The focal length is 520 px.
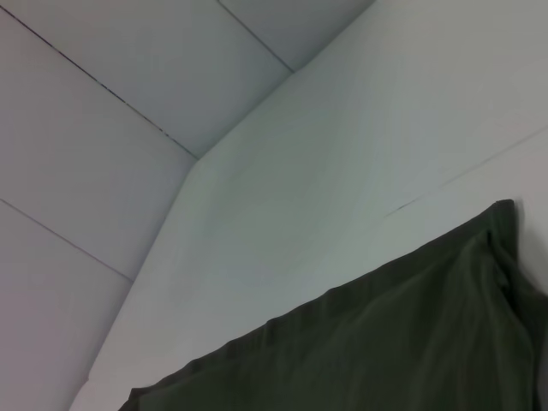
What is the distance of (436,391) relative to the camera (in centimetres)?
29.9

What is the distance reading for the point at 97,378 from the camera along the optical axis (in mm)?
860

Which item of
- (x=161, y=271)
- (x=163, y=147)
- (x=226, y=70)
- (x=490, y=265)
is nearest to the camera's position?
(x=490, y=265)

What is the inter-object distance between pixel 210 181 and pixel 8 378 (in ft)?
1.630

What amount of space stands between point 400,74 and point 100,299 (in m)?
0.715

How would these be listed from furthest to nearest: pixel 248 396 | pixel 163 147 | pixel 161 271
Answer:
1. pixel 163 147
2. pixel 161 271
3. pixel 248 396

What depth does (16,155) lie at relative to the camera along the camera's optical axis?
1029 mm

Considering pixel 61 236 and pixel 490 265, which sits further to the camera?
pixel 61 236

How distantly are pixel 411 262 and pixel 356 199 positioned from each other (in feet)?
0.458

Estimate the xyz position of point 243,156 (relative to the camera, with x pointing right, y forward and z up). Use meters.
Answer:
(-0.067, 0.977, 0.096)

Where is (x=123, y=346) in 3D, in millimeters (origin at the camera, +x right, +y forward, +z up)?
(-254, 853, -227)

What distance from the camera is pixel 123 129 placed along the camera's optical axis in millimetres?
1210

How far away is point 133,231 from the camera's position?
1.124 metres

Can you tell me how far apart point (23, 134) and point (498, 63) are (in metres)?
0.920

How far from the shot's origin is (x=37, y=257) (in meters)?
0.975

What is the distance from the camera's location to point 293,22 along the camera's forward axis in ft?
3.180

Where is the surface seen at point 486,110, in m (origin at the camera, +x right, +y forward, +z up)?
(0.173, 0.437, 0.081)

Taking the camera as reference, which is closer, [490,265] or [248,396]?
[490,265]

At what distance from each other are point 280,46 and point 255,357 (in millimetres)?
695

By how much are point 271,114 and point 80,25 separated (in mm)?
469

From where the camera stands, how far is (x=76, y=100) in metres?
1.161

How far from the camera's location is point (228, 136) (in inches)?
46.64
